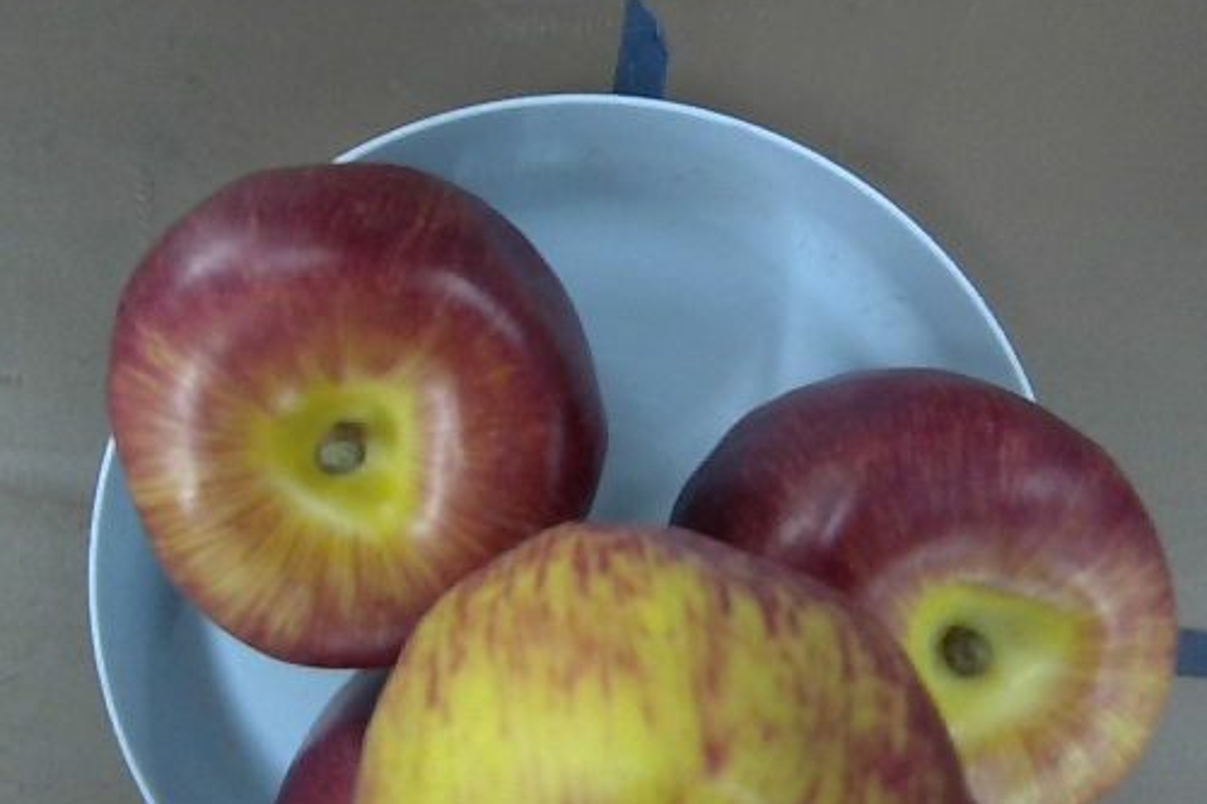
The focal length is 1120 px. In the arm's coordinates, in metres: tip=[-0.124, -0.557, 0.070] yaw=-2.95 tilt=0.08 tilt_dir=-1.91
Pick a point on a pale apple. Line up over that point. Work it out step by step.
Pale apple: at (638, 730)
Where the gripper would land: (611, 625)
Gap right in the picture ≈ -0.006 m (as if seen from straight overhead; perspective puts the point's pixel right of the landing spot)
Gap up in the picture ≈ 0.026 m (as if seen from straight overhead; perspective puts the point's pixel below the landing spot)
Picture right, in the arm's axes = (cos(yaw), sin(yaw)) = (cos(-2.95), sin(-2.95)) = (-0.982, -0.190)
Picture up, in the arm's axes = (-sin(yaw), cos(yaw)) = (0.190, -0.982)
Move = gap right * picture right + gap up * picture up = -0.006 * (-0.982, -0.190) + 0.026 * (0.190, -0.982) = (0.011, -0.024) m
Goal = tip + move = (-0.124, -0.557) + (0.011, -0.024) = (-0.113, -0.581) m
Length of the move = sqrt(0.011^2 + (-0.024)^2) = 0.026 m
Lined up before moving (within 0.02 m)? 0.026 >= 0.02, so no
